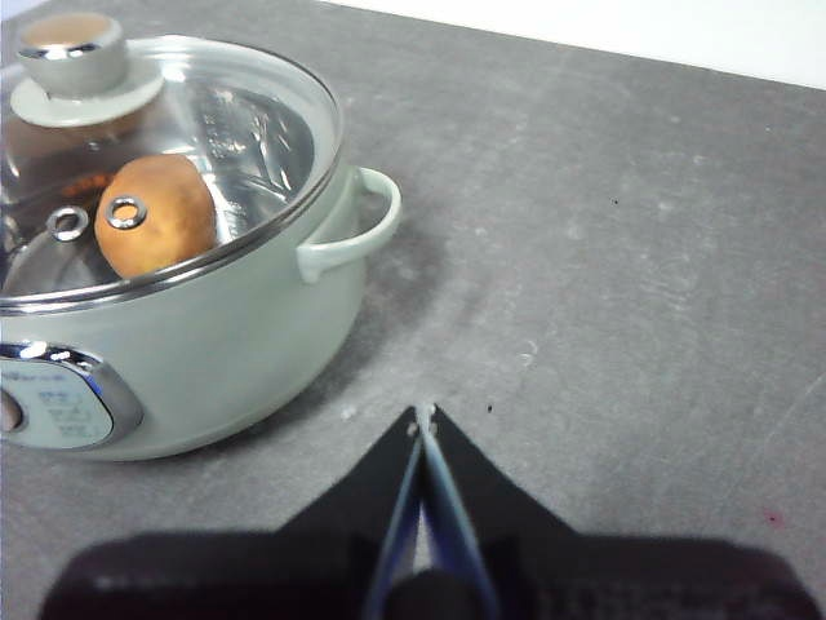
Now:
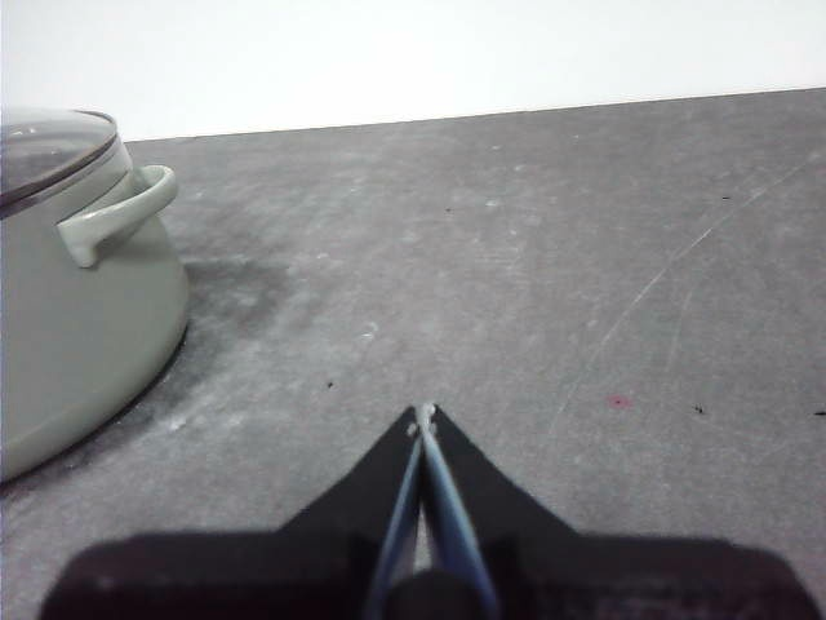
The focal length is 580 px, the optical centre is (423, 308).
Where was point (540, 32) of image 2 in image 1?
out of view
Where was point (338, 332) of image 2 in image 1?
[498, 343]
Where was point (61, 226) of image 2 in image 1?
[299, 250]
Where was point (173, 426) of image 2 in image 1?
[345, 414]
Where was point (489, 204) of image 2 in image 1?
[662, 207]
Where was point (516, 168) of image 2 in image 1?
[695, 160]
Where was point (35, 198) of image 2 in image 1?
[283, 224]
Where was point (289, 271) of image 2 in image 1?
[448, 245]
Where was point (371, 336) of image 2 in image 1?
[530, 358]
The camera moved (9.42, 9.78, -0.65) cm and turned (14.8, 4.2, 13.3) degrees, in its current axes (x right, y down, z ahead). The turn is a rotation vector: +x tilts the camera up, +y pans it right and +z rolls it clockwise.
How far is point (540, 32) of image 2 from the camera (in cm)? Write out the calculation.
Same point in image 1: out of view, so can't triangulate
Estimated depth ≈ 68.9 cm
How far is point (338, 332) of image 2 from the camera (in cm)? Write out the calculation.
Same point in image 1: (498, 343)
Lens distortion: small
With the camera's turn undone = (498, 343) rotated by (-14.8, -4.2, -13.3) degrees = (482, 483)
Disparity in y = 483 - 332 = 151 px
Pixels from centre = 483 - 308 = 175 px
Depth = (focal length * move down - pixels from centre * move ahead) / disparity = (580 * 9.78 - 175 * (-0.65)) / 151 = (5672.4 - (-113.75)) / 151 = 5786.15 / 151 = 38.3 cm
